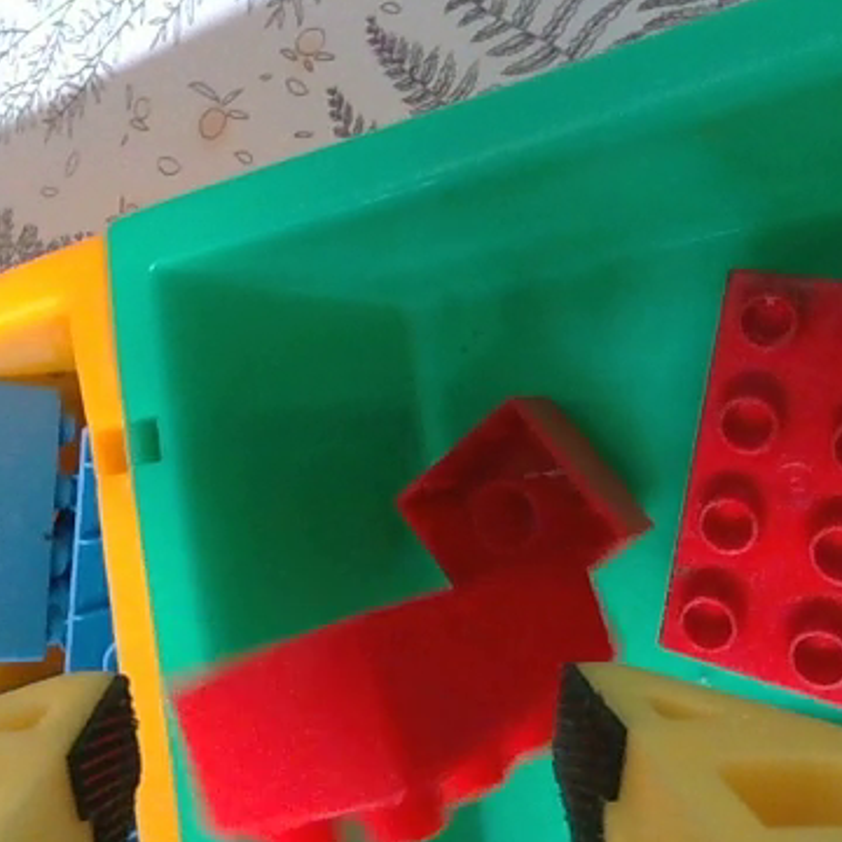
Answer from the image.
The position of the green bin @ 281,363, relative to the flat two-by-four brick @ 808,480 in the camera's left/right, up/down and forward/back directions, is 8 centimeters to the left, 2 centimeters up and 2 centimeters forward.
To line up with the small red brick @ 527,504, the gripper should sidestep right.
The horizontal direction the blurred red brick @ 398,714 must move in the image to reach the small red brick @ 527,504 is right.
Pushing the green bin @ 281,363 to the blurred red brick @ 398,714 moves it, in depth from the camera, closer
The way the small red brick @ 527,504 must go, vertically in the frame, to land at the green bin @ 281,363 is up.
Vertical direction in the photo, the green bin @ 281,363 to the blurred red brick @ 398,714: down.
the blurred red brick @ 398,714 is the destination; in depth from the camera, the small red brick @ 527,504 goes closer
